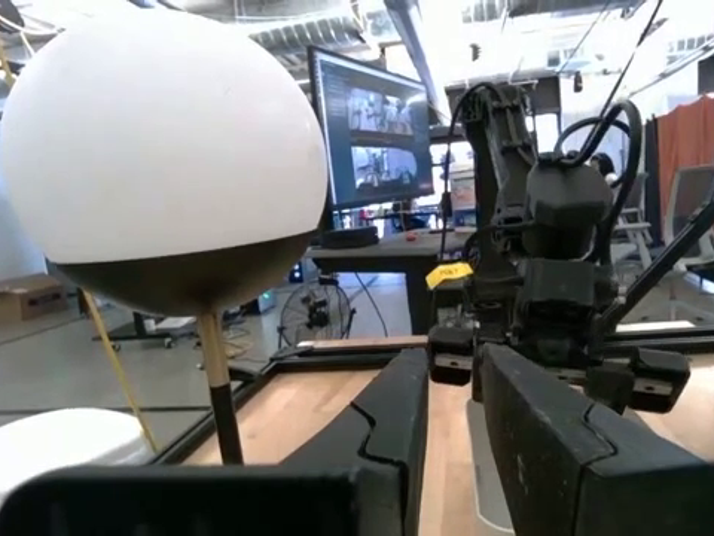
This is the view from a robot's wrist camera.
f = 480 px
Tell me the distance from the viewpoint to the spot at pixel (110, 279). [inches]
Roughly 11.3 in from the viewpoint.

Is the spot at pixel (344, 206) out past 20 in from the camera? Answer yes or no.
yes

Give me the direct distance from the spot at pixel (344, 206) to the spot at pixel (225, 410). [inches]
I get 39.3 in.

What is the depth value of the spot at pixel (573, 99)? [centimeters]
It's 455.3 cm away.

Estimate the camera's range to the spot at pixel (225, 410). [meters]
0.367 m.

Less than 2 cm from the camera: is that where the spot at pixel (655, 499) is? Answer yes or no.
no

